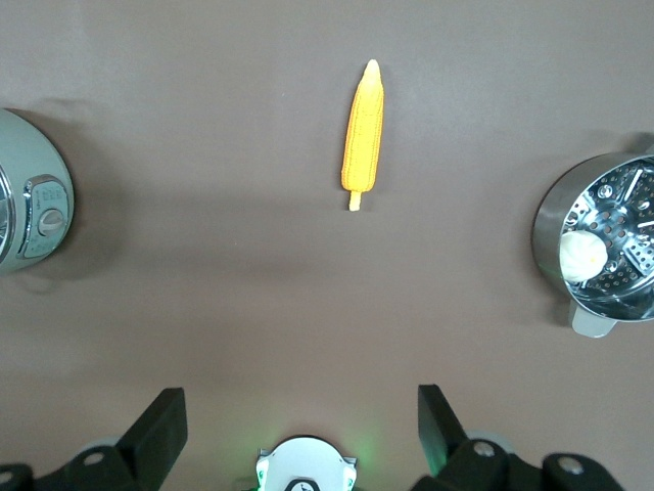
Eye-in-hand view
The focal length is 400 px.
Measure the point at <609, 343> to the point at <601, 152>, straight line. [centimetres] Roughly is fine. about 32 cm
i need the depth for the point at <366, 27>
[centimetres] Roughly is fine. about 54 cm
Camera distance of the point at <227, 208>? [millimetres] about 621 mm
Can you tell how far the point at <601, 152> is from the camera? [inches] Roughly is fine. about 23 in
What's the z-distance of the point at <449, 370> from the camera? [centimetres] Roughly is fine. about 68 cm
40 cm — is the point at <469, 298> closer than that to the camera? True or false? false
